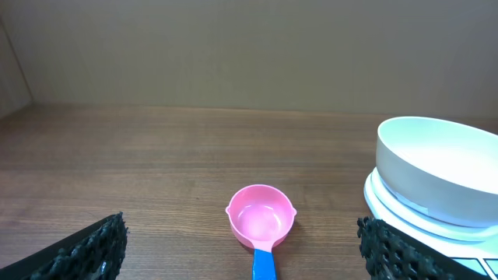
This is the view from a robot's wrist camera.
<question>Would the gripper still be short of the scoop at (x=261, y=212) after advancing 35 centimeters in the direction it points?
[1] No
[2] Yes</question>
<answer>1</answer>
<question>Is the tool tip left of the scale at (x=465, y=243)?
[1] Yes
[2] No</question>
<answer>1</answer>
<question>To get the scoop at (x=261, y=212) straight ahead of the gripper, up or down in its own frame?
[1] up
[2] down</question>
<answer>2</answer>
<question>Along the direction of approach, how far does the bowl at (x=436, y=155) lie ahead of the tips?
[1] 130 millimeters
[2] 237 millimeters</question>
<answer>2</answer>
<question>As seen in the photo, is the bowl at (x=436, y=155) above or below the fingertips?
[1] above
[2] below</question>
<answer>1</answer>
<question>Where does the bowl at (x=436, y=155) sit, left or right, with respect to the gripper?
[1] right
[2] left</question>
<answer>1</answer>
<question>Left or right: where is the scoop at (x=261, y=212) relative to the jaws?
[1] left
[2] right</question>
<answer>2</answer>
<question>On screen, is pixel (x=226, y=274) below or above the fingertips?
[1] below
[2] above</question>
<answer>1</answer>
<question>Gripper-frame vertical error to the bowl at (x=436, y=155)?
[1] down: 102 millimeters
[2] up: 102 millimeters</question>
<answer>1</answer>
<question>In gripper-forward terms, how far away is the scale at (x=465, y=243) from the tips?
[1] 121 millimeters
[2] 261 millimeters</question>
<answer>1</answer>
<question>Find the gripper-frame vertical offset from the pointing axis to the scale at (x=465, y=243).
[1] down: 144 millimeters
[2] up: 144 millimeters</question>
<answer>1</answer>
